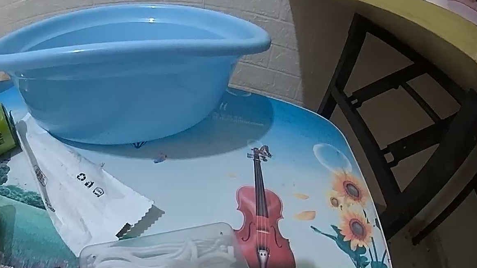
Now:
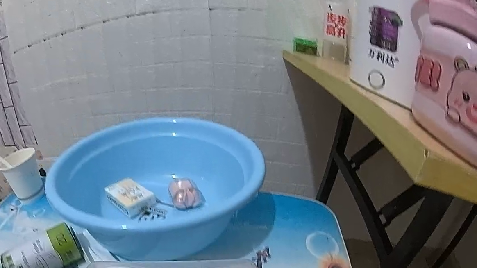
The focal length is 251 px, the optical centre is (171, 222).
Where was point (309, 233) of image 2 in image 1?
[316, 142]
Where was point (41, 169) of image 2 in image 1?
hidden
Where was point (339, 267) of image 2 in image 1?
[355, 187]
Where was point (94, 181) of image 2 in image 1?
hidden
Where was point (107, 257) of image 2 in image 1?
[48, 140]
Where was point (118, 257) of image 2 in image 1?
[62, 137]
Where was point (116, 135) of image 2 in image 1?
[83, 18]
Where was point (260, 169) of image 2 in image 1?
[263, 35]
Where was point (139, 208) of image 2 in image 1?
hidden
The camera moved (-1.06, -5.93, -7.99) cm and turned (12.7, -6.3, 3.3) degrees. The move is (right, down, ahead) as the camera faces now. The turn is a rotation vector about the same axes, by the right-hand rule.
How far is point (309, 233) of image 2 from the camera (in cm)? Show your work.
Same point in image 1: (316, 142)
Lens distortion: too large to triangulate
Depth by eye ≈ 30.1 cm
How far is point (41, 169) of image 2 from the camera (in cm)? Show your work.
Same point in image 1: hidden, so can't triangulate
Depth by eye ≈ 97.0 cm
